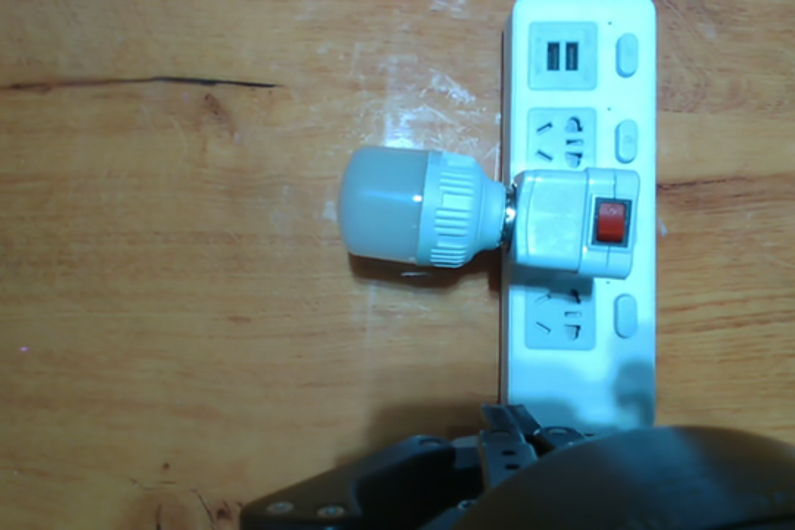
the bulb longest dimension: 0.073 m
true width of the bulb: 0.047 m
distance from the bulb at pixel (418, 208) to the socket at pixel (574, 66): 0.122 m
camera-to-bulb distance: 0.266 m
